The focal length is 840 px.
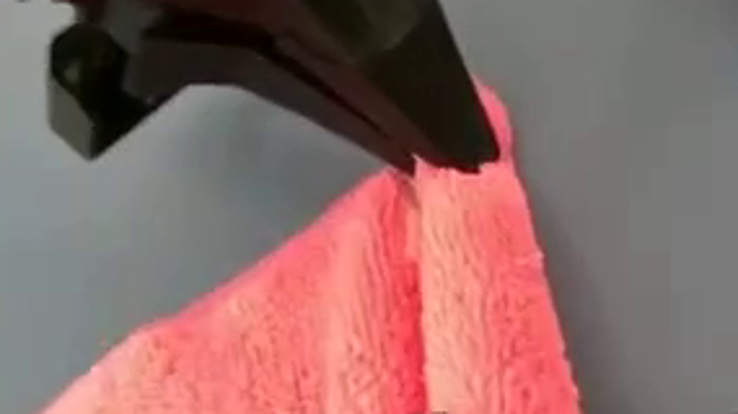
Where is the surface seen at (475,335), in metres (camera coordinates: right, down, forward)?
(0.020, 0.024, 0.154)

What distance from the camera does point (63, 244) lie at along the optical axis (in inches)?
12.58

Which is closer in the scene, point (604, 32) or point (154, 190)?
point (604, 32)

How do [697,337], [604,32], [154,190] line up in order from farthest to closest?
[154,190] > [604,32] > [697,337]

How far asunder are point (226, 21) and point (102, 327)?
0.125 metres

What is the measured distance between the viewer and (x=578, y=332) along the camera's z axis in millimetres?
163

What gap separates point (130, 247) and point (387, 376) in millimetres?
143

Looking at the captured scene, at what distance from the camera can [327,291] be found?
19.9cm

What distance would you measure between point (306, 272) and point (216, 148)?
9.2cm

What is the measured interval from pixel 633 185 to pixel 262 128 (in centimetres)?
13.6

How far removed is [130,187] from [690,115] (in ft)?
0.666

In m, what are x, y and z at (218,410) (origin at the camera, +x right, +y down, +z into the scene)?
(-0.035, 0.049, 0.204)

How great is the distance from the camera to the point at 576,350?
162mm

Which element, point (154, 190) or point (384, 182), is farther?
point (154, 190)

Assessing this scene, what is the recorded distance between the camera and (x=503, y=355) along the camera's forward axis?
14.9 cm

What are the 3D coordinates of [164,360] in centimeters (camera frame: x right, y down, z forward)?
(-5.0, 3.9, 21.9)

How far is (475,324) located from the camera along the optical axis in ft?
0.509

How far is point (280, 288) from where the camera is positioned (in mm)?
212

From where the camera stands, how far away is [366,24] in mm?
180

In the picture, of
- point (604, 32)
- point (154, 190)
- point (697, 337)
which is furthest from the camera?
point (154, 190)

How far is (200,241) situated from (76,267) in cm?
6.4

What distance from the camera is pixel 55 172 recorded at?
0.355 m
